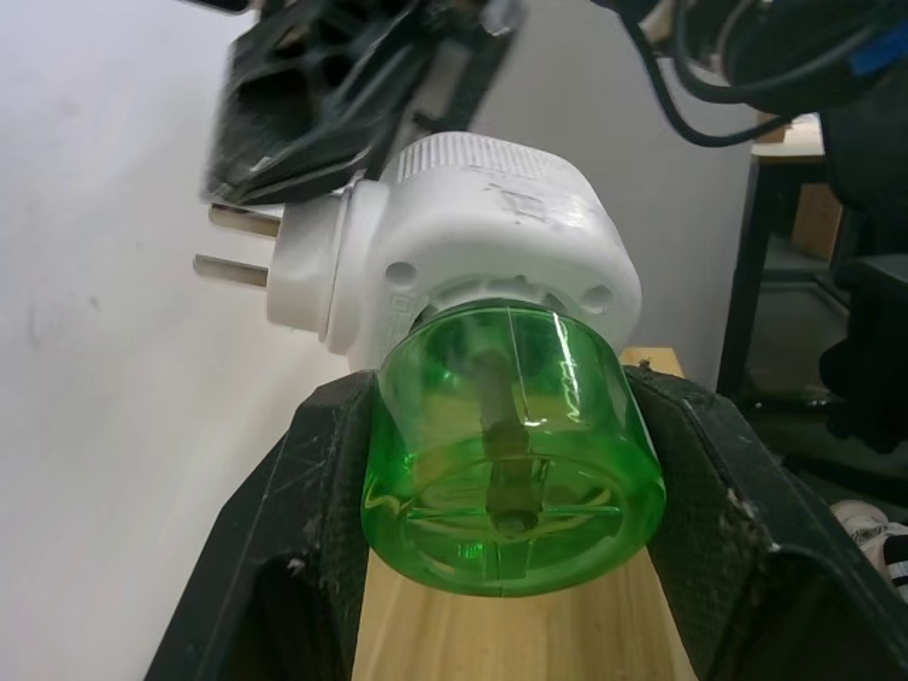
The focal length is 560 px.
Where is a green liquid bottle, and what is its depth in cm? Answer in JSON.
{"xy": [515, 474], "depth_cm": 7.1}
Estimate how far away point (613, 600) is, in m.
0.26
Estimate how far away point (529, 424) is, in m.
0.07
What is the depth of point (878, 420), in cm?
86.4
